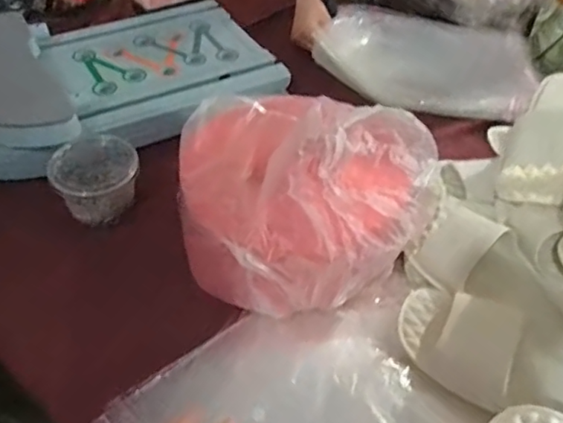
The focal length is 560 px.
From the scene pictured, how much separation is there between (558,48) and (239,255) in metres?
0.874

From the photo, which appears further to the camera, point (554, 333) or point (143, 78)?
point (143, 78)

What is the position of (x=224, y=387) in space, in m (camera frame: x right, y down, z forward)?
(-0.058, 0.179, 0.563)

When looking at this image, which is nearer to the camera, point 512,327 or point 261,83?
point 512,327

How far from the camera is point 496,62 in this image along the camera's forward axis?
42.87 inches

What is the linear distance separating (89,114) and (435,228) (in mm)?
491

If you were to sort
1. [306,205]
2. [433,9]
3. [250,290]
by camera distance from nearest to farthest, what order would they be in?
1. [306,205]
2. [250,290]
3. [433,9]

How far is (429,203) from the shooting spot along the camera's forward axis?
635mm

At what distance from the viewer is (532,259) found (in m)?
0.619

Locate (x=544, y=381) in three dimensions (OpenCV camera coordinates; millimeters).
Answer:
(259, 168, 568)

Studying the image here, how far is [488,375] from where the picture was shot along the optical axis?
553 millimetres

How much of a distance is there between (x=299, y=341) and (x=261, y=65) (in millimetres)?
489

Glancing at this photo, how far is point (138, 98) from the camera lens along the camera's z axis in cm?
82.1

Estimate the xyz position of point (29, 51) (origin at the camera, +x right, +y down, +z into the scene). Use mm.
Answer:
(-394, -250, 846)

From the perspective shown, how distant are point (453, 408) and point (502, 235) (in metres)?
0.198

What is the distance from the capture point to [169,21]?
982mm

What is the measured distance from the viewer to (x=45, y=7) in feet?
3.540

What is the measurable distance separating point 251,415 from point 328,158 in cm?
26.3

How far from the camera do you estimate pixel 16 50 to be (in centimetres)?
83.6

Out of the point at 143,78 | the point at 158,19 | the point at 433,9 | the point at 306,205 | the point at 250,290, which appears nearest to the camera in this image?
the point at 306,205

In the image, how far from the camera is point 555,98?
0.758m

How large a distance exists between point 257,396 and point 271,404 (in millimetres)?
15

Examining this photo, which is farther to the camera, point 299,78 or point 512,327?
point 299,78
